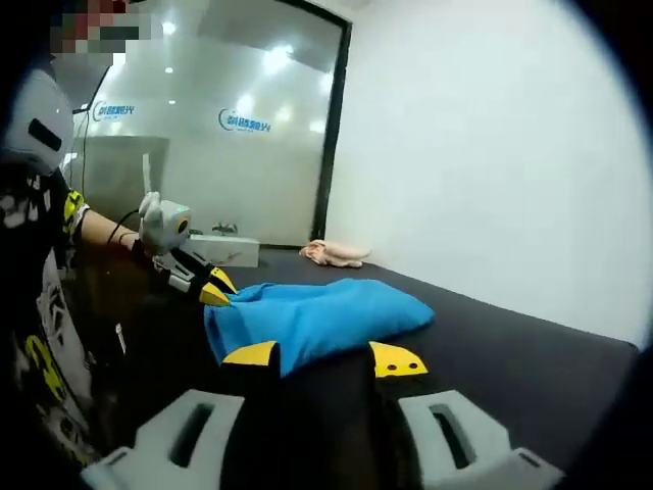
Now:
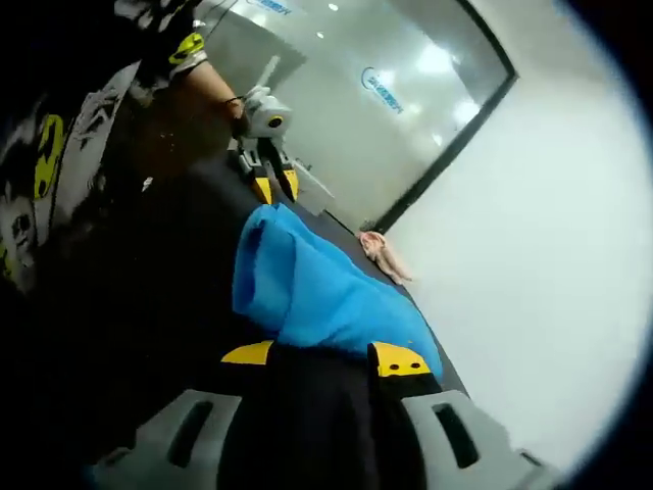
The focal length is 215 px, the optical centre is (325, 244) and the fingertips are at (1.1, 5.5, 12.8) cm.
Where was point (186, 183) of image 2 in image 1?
[146, 312]
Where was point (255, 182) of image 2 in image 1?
[202, 291]
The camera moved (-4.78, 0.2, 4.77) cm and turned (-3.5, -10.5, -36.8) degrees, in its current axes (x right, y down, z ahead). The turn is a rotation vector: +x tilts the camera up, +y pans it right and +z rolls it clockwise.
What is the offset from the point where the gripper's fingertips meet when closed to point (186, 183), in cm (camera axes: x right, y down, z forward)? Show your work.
Same point in image 1: (146, 312)
Lens distortion: too large to triangulate
Depth by eye ≈ 19.2 cm
Right of the camera ≈ -15.2 cm
Down from the camera ≈ -6.7 cm
From the fingertips = (right, down, depth) − fingertips = (-15.2, -6.7, 19.2) − (1.1, 5.5, 12.8) = (-16.3, -12.2, 6.4) cm
If I closed now, would that point be between the fingertips? no
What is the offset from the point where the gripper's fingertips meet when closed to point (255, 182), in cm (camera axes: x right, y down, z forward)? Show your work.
Same point in image 1: (202, 291)
Lens distortion: too large to triangulate
Depth by eye ≈ 30.2 cm
Right of the camera ≈ -10.5 cm
Down from the camera ≈ -9.4 cm
From the fingertips = (right, down, depth) − fingertips = (-10.5, -9.4, 30.2) − (1.1, 5.5, 12.8) = (-11.6, -14.9, 17.4) cm
If I closed now, would that point be between the fingertips? no
